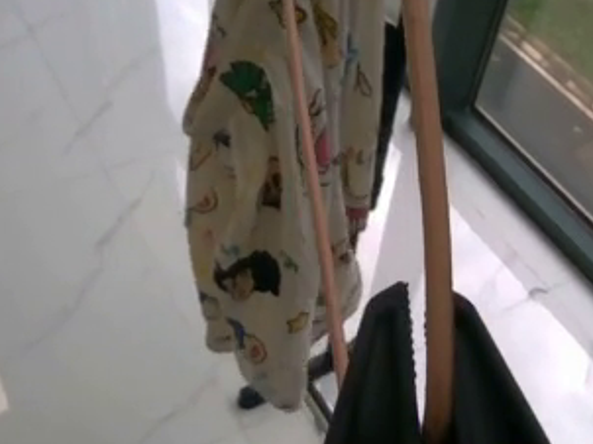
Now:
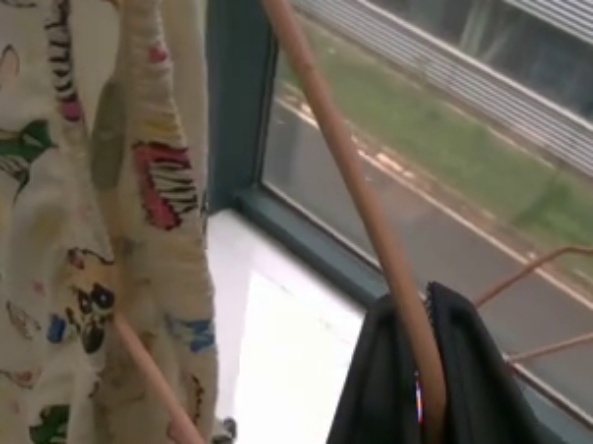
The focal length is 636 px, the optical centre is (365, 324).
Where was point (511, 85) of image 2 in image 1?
out of view
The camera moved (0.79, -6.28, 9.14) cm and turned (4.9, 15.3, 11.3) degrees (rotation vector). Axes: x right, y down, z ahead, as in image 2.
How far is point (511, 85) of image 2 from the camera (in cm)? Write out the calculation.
Match in image 1: out of view, so can't triangulate
Depth by eye ≈ 121.9 cm
